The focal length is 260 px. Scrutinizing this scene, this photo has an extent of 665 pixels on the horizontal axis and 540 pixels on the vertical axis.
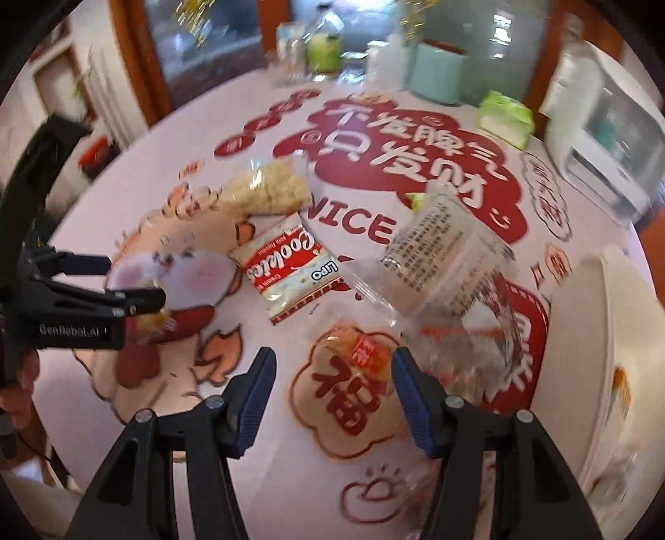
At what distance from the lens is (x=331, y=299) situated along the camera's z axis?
0.189m

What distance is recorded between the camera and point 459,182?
0.257 meters

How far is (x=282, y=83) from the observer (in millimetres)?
411

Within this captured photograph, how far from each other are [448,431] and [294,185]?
212mm

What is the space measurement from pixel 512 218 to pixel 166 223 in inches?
15.40

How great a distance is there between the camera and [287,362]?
16.7cm

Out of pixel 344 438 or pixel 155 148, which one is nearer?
pixel 344 438

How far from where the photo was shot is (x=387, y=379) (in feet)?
0.528

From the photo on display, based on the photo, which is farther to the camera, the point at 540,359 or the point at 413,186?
the point at 413,186

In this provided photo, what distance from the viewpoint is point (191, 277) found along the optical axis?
198 millimetres

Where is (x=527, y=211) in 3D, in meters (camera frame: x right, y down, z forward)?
(0.245, -0.094, 0.241)

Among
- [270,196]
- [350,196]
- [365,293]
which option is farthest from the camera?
[350,196]

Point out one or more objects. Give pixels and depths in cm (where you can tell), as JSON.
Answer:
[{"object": "red-and-white cookie packet", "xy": [287, 270], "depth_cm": 18.4}, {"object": "white plastic bin", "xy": [590, 345]}]

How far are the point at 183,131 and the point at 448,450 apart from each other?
531 millimetres

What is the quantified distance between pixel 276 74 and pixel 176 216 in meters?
0.435

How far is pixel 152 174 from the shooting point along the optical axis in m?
0.278

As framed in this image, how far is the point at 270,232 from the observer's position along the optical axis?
20.0cm

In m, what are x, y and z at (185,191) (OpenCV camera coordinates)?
(-0.176, -0.113, 0.252)
